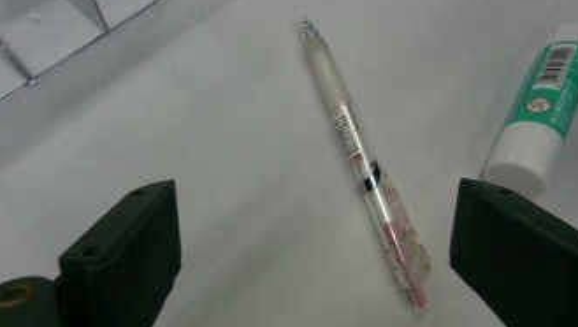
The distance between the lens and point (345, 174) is 17.9 centimetres.
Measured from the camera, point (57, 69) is 18.0 centimetres away.
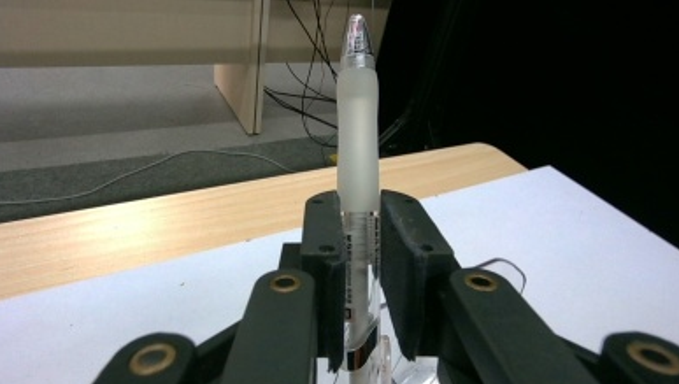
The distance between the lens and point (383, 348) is 9.6 centimetres.
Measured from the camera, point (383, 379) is 9.5 centimetres away.
